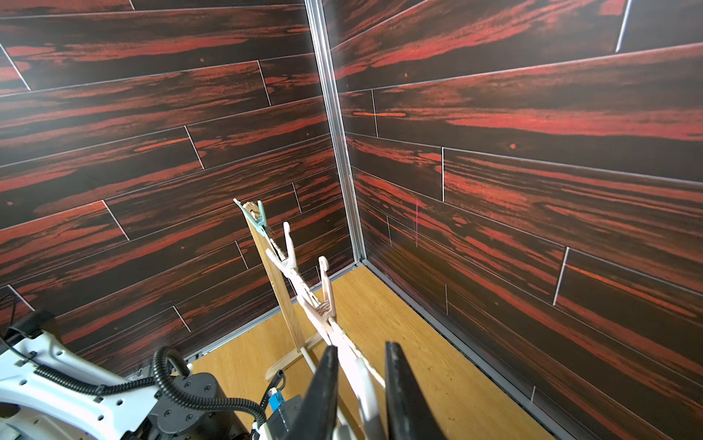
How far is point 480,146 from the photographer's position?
42.1 centimetres

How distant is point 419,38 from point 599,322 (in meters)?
0.515

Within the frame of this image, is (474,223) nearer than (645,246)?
No

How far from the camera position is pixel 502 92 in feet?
1.179

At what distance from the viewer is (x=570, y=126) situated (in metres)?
0.307

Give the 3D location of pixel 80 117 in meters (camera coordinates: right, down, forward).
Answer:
(-0.615, -0.210, 0.549)

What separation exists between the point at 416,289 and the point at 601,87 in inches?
24.94

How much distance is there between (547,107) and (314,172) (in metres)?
0.688

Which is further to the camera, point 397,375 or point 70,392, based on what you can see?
point 70,392

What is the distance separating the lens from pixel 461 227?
52.4 centimetres

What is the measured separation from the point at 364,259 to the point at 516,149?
2.569ft

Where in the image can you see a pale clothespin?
(360,374)

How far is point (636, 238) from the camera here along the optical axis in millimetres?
293

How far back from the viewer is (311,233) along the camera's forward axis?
95.2cm

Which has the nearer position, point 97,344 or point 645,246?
point 645,246

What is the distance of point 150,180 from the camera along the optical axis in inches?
25.46

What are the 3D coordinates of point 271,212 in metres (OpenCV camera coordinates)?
(-0.288, -0.017, 0.845)

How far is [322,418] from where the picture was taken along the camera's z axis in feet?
0.218
